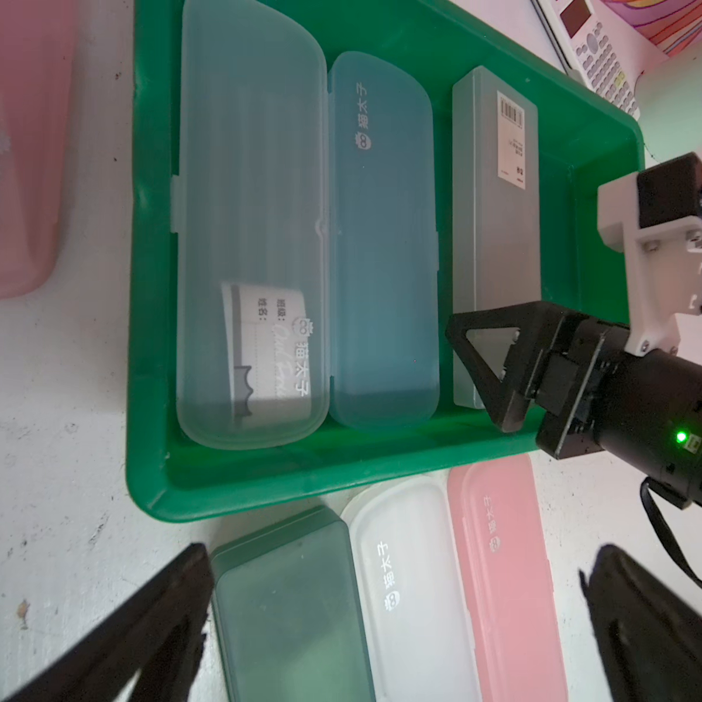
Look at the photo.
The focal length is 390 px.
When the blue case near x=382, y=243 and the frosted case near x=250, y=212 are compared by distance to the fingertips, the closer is the frosted case.
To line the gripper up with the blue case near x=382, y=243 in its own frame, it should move 10 mm left and 30 mm up.
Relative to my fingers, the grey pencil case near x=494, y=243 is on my right.
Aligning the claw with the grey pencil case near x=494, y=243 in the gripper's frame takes 65 mm right and 25 mm up.
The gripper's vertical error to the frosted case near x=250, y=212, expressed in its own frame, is 56 mm up.
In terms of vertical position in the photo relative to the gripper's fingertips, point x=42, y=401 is further up.
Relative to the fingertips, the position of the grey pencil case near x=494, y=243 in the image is higher.
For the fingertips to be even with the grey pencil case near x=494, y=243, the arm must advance 206 mm.
